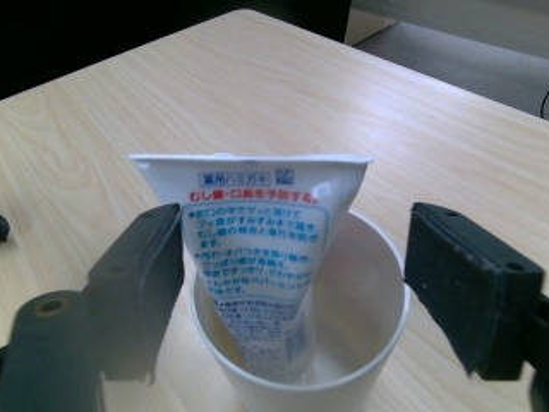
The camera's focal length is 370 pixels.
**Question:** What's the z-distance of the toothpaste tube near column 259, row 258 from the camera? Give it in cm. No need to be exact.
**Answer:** 11 centimeters.

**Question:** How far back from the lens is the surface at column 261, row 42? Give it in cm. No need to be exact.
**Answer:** 49 centimeters.

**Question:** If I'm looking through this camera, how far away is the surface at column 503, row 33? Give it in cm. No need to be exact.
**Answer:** 120 centimeters.

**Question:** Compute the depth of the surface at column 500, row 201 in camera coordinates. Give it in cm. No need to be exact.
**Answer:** 27 centimeters.

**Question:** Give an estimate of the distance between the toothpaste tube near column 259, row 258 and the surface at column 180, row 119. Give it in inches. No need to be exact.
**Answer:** 12 inches.

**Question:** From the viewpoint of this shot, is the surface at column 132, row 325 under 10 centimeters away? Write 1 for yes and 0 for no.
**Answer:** 1

